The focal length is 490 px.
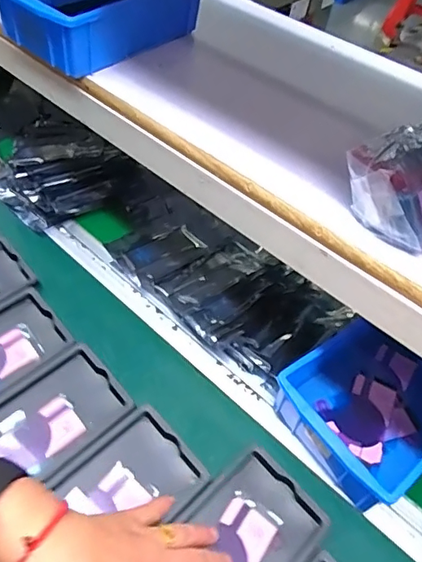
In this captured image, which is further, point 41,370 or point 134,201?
point 134,201

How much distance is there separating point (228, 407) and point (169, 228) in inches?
9.63

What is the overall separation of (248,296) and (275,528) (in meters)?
0.220

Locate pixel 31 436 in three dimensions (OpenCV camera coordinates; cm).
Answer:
(-16.9, 14.4, 47.0)

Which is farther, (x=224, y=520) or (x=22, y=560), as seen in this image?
(x=224, y=520)

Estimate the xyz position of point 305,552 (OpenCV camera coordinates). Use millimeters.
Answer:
(77, 222, 442)

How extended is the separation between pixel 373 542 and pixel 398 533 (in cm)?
2.5

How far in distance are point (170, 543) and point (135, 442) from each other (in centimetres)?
10.5

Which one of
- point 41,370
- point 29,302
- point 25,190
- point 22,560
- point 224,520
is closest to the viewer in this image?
point 22,560

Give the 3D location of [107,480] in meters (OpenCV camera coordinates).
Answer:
(-0.094, 0.177, 0.459)

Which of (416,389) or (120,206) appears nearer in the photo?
(416,389)

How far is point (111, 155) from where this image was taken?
665mm

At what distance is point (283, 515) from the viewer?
46.0 cm

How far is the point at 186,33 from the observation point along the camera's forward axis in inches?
20.54

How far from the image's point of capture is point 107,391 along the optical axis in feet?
1.661

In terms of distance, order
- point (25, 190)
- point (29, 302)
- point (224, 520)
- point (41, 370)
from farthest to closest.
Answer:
point (25, 190) → point (29, 302) → point (41, 370) → point (224, 520)

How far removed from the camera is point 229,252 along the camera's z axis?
0.617 meters

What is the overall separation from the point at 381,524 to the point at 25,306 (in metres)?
0.413

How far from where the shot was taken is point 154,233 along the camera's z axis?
64.4cm

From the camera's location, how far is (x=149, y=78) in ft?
1.666

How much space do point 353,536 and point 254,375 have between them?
16.6 centimetres

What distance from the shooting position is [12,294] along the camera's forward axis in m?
0.543

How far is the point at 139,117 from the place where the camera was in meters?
0.434
